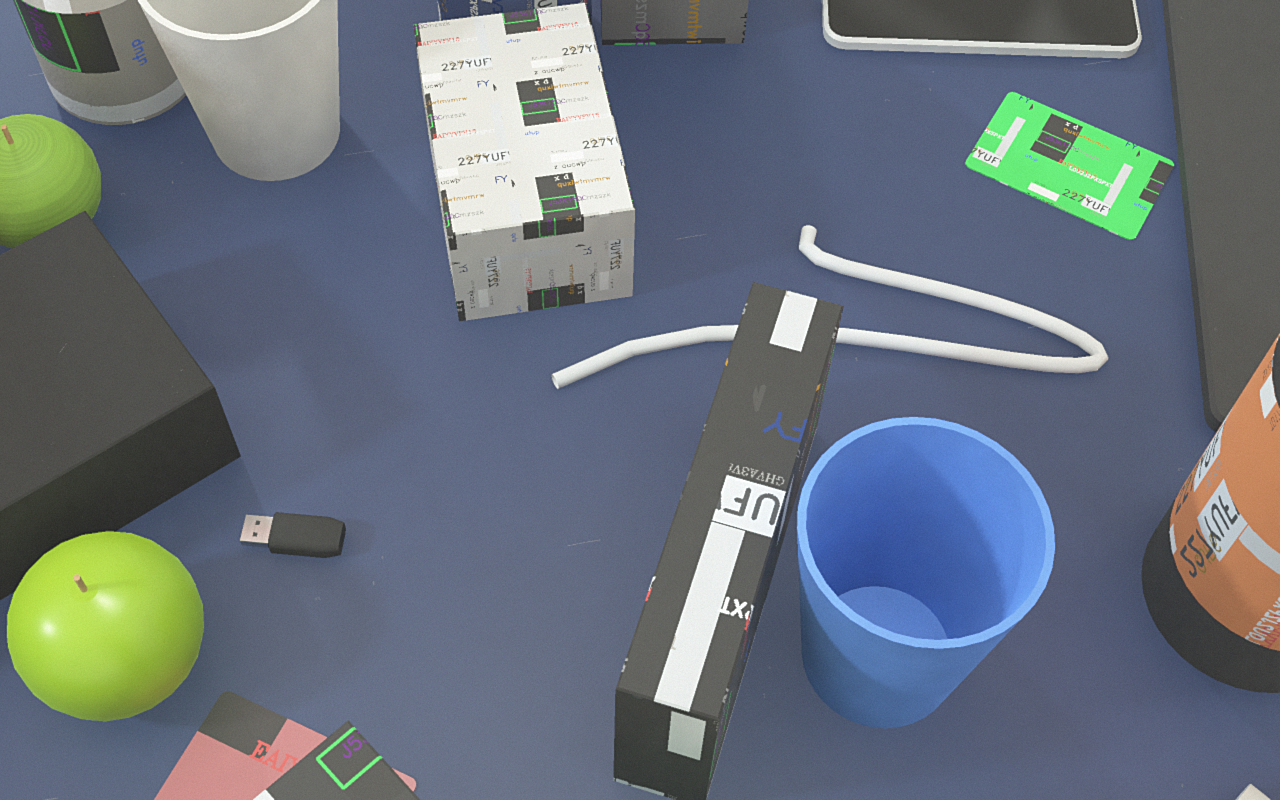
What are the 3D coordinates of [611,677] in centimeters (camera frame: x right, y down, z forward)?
(-1.1, 10.9, 65.8)

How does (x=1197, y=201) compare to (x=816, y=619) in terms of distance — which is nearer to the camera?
(x=816, y=619)

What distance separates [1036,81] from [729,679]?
0.40 m

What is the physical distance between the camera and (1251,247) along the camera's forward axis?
75.7 centimetres

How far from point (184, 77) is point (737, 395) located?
0.950 feet

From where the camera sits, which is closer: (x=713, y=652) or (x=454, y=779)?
(x=713, y=652)

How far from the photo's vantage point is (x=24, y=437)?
642mm

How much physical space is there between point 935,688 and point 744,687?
87mm

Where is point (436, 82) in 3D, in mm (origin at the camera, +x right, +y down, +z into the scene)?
(-88, -138, 728)

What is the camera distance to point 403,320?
2.433 ft

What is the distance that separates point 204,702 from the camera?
649 millimetres

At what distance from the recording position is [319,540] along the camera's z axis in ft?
2.21

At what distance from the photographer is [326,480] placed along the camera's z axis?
2.296 ft

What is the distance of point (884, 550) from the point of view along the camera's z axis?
0.66 metres

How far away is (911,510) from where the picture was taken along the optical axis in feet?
2.07

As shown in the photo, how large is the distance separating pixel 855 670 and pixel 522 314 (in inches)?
9.43

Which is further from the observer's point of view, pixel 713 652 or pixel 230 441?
pixel 230 441
